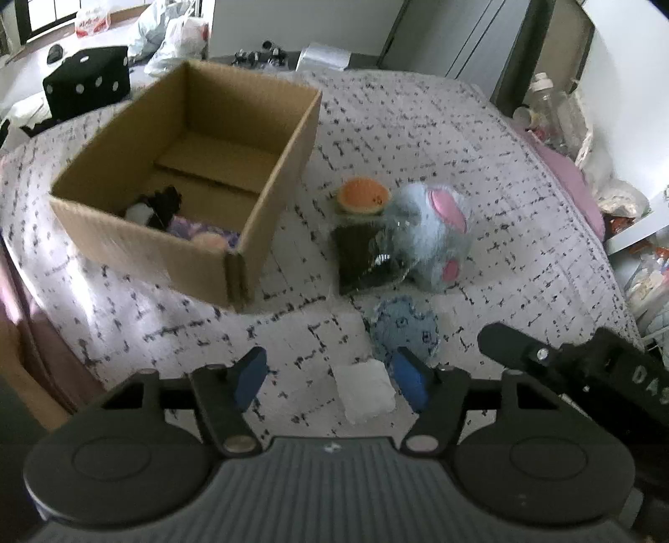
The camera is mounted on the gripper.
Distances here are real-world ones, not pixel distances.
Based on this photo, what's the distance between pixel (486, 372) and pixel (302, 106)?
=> 30.3 centimeters
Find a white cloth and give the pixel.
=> (365, 392)
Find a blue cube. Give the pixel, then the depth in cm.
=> not visible
